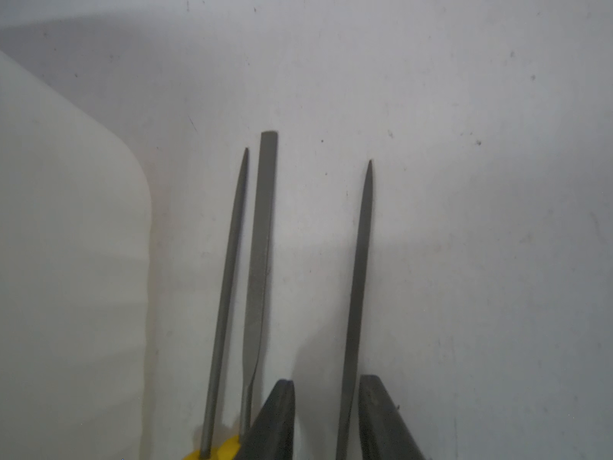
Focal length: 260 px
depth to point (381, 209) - 105 mm
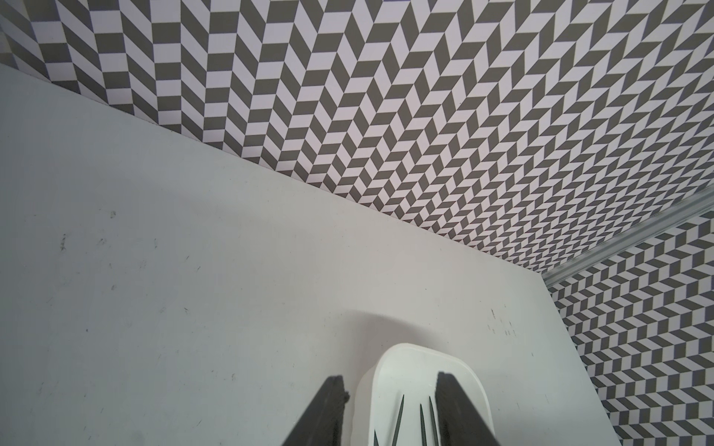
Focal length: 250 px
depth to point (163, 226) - 285 mm
